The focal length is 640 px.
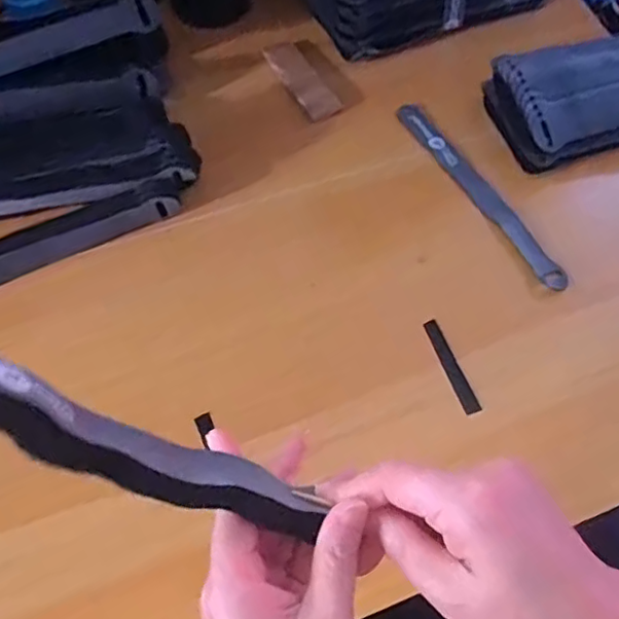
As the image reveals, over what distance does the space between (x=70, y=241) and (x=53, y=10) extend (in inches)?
9.79

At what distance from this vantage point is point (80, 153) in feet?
1.57

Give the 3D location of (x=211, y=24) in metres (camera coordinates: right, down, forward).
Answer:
(-0.084, -0.250, 0.612)

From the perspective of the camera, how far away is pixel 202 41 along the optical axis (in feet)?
1.99

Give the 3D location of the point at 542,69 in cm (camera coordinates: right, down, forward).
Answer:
(18.7, -19.0, 52.1)

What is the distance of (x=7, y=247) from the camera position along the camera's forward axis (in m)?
0.47

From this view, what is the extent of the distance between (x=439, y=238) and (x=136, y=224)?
220 mm

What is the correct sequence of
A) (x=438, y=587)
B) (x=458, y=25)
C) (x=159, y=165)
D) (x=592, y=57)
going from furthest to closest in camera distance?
(x=458, y=25) → (x=592, y=57) → (x=159, y=165) → (x=438, y=587)

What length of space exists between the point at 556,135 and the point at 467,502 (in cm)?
35.4

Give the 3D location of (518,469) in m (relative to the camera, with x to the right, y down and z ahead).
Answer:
(0.086, 0.066, 0.250)

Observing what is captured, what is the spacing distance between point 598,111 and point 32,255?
443 mm

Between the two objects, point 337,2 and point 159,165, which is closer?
point 159,165

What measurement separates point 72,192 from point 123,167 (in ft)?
0.13

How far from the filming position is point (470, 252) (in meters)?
0.47

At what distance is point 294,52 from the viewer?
0.58 m

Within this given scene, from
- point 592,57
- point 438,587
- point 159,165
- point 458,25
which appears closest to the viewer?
point 438,587

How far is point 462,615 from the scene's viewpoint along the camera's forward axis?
0.24 metres

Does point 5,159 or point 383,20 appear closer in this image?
point 5,159

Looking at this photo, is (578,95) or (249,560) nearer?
(249,560)

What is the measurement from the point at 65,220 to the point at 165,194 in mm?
72

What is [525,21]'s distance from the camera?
61.2 cm

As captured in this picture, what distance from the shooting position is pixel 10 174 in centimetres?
47.6

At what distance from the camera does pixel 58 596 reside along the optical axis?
0.39 m
